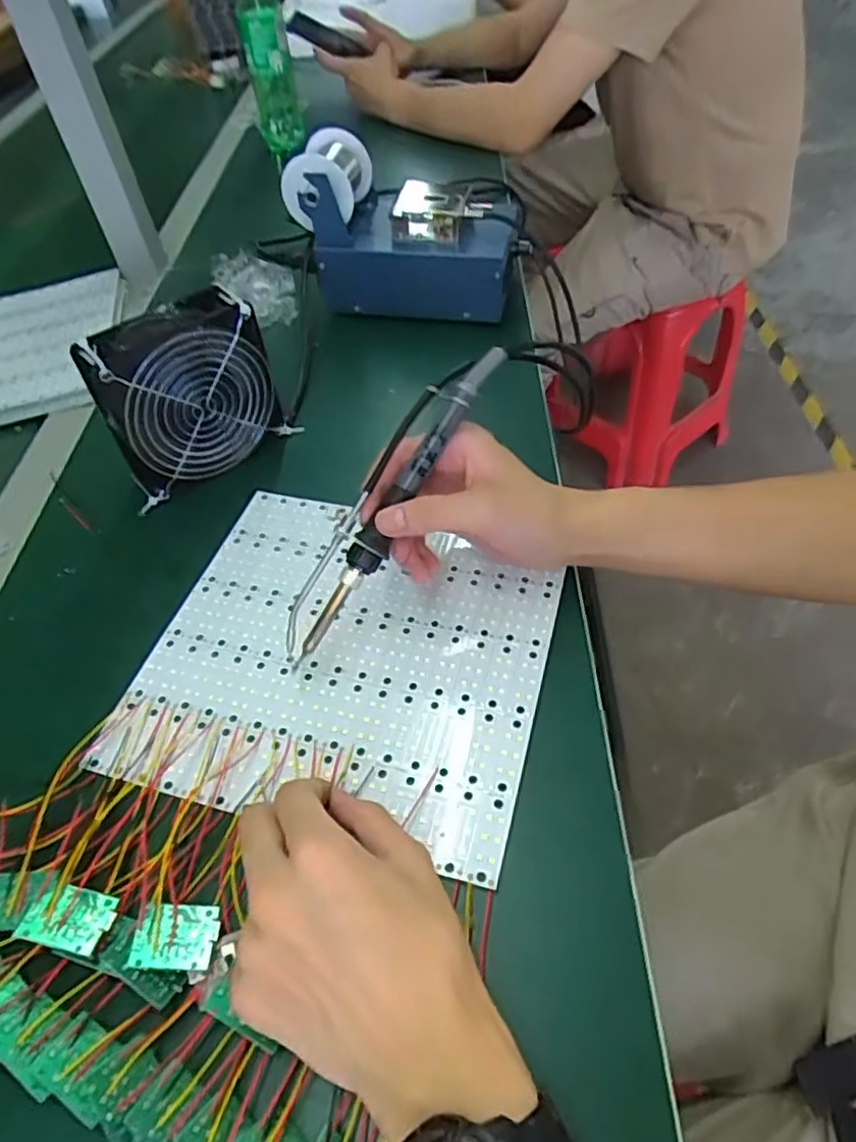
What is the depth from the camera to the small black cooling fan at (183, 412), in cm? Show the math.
Edges: (105, 424), (266, 350)
Actual size parallel to the image plane: about 13.0 cm
Apparent size = sqrt((266 - 105)^2 + (424 - 350)^2) = 177 px
Focal length: about 670 px
Depth = focal length * actual size / apparent size = 670 * 13.0 / 177 = 49.2 cm
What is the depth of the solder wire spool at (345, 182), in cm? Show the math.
Edges: (313, 134), (313, 231)
Actual size parallel to the image plane: about 8.8 cm
Apparent size = 231 - 134 = 97 px
Depth = focal length * actual size / apparent size = 670 * 8.8 / 97 = 60.8 cm
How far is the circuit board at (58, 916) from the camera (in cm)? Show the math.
Edges: (28, 907), (110, 930)
Actual size parallel to the image plane: about 3.8 cm
Apparent size = sqrt((110 - 28)^2 + (930 - 907)^2) = 85 px
Depth = focal length * actual size / apparent size = 670 * 3.8 / 85 = 30.0 cm
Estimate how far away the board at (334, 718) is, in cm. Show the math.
Edges: (104, 721), (508, 840)
Actual size parallel to the image plane: about 26.1 cm
Apparent size = sqrt((508 - 104)^2 + (840 - 721)^2) = 421 px
Depth = focal length * actual size / apparent size = 670 * 26.1 / 421 = 41.5 cm
